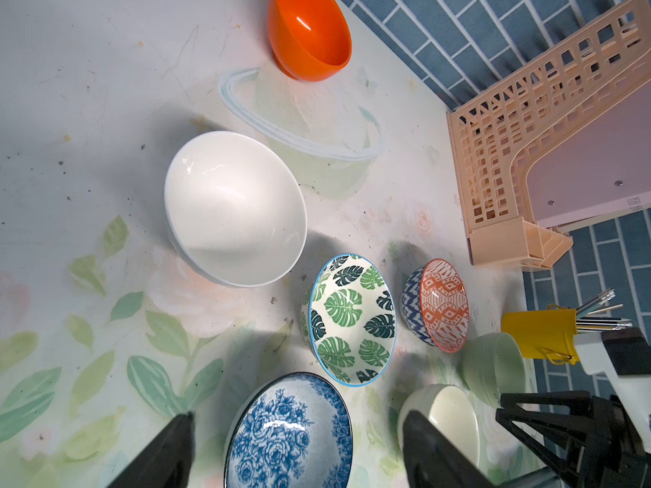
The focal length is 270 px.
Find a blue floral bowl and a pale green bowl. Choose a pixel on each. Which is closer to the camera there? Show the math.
Blue floral bowl: pixel (290, 435), depth ≈ 25.8 cm
Pale green bowl: pixel (494, 367), depth ≈ 40.7 cm
Depths: 25.8 < 40.7
Closer to the camera: blue floral bowl
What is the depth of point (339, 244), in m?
0.352
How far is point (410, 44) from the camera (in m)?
0.532
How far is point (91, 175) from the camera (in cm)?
21.5
